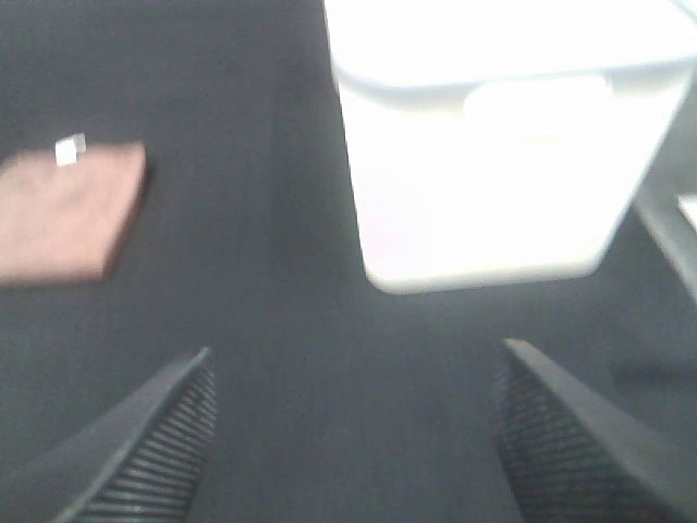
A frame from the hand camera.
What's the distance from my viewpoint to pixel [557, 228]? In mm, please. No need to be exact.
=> 436 mm, roughly.
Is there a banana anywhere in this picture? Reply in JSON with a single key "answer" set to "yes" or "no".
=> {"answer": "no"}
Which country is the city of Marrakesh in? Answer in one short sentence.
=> Marrakesh is in Morocco.
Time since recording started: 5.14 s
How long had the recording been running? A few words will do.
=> 5.14 seconds
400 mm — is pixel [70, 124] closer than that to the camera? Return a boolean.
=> false
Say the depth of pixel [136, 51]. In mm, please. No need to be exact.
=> 805 mm.
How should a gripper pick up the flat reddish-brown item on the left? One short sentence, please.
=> Pinch it gently by an edge and lift it slowly so it keeps its shape.
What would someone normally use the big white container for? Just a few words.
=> Holding or storing things
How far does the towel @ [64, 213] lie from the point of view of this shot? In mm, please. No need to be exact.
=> It's roughly 561 mm from the lens.
